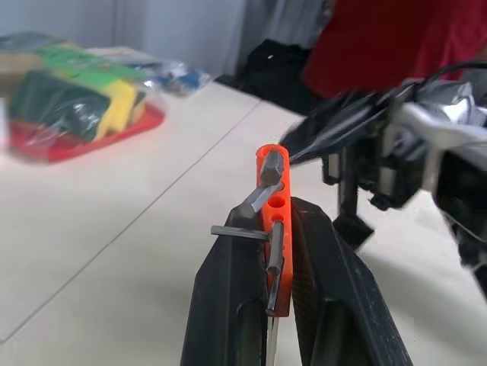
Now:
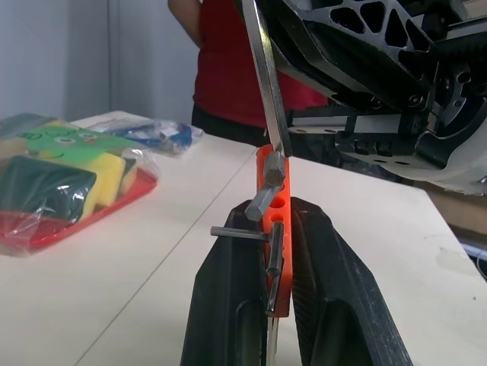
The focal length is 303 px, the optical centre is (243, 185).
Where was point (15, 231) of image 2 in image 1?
[33, 141]
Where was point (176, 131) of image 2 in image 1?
[185, 73]
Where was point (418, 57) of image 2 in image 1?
moved
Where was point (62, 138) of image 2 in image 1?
[76, 60]
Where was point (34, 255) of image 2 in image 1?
[50, 167]
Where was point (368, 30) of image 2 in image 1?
moved
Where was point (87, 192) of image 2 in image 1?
[101, 115]
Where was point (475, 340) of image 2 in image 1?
[438, 283]
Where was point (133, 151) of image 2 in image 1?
[144, 83]
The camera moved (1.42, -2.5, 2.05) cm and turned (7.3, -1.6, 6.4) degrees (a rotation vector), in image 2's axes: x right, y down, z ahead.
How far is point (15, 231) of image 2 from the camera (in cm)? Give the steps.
Match in image 1: (33, 141)
Lens distortion: small
With the camera's turn undone = (33, 141) rotated by (-7.3, 1.6, -6.4) degrees = (45, 203)
Shift in x = 45 - 15 = 30 px
Pixels from centre = 45 - 243 = -198 px
Depth = (focal length * move right - pixels from centre * move ahead) / shift = (303 * 1.42 - (-198) * 2.05) / 30 = (430.26 - (-405.9)) / 30 = 836.16 / 30 = 27.9 cm
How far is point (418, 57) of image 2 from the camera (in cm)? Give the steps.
Match in image 1: it moved, so can't triangulate
Depth ~ 9.4 cm
